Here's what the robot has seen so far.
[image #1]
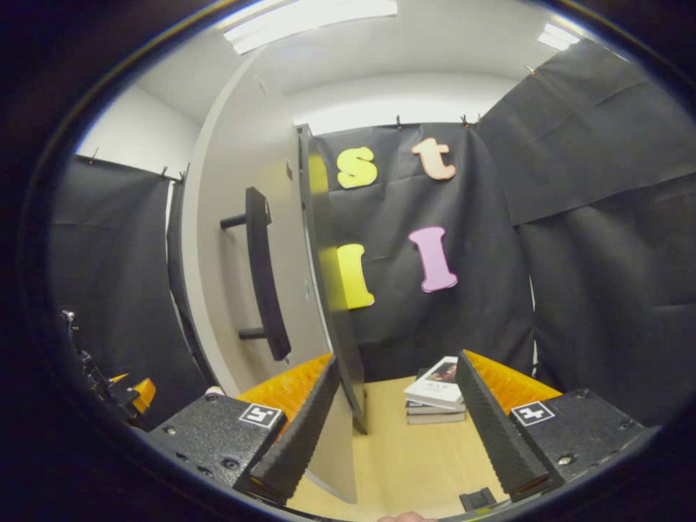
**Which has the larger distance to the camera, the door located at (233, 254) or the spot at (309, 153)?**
The spot at (309, 153).

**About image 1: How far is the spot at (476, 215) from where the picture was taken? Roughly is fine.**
84 centimeters.

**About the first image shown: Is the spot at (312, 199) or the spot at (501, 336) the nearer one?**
The spot at (312, 199).

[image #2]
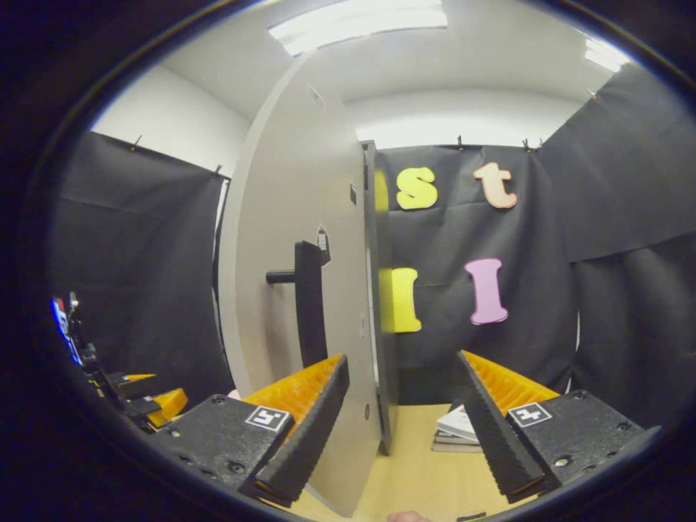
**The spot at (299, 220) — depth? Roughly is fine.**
21 centimeters.

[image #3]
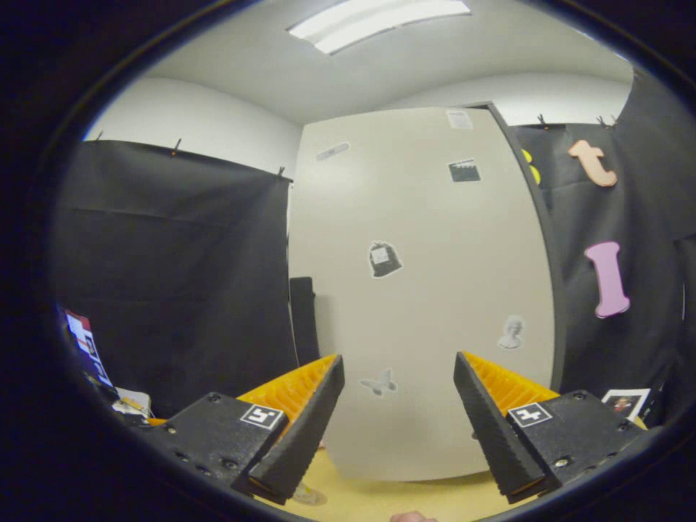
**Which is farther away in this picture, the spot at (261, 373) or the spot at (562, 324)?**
The spot at (261, 373).

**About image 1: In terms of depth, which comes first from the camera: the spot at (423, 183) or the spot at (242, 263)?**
The spot at (242, 263).

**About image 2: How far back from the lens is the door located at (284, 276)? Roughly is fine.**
16 centimeters.

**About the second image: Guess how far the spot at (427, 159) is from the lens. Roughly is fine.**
95 centimeters.

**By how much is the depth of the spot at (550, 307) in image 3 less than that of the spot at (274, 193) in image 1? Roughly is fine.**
11 centimeters.

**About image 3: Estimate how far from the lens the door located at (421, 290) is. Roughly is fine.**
29 centimeters.

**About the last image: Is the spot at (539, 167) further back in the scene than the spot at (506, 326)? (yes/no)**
Yes.

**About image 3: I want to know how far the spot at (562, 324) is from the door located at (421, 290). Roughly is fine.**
21 centimeters.

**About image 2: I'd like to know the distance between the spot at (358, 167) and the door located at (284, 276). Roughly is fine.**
36 centimeters.

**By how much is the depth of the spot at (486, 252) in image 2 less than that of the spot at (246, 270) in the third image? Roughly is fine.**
25 centimeters.

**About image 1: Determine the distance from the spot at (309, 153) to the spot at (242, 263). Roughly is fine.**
40 centimeters.

